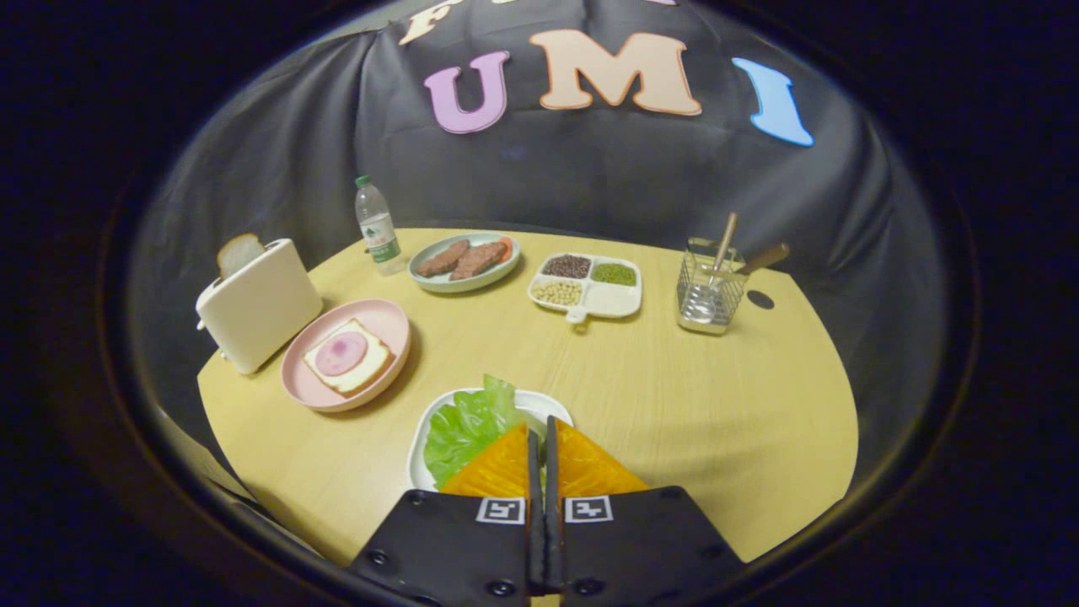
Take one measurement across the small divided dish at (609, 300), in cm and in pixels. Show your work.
True span ≈ 16.5 cm
Edge pixels: (528, 288), (641, 288)
Apparent span = 641 - 528 = 113 px
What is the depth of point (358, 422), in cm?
23.4
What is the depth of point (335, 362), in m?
0.265
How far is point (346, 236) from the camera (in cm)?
75.8
